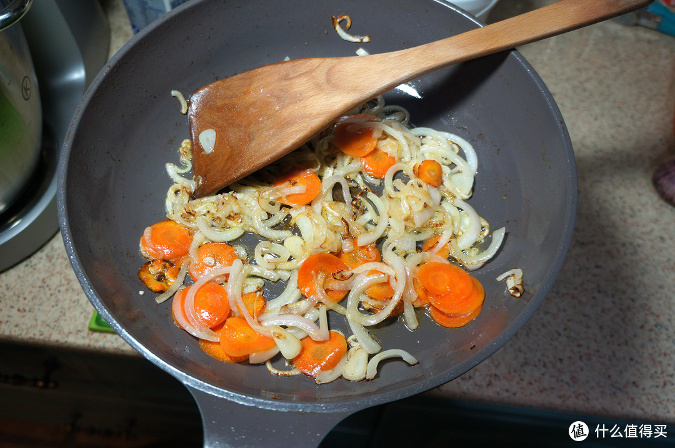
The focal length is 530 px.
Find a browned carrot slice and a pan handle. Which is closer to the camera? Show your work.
Browned carrot slice: pixel (159, 274), depth ≈ 31.7 cm
Pan handle: pixel (259, 423), depth ≈ 24.8 cm
Comparison: 24.8 < 31.7
Closer: pan handle
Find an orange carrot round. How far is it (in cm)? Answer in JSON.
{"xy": [445, 279], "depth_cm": 31.0}
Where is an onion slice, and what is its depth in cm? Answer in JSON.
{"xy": [387, 355], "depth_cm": 30.0}
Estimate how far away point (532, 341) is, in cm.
34.4
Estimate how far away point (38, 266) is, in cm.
35.2
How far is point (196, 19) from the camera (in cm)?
33.9
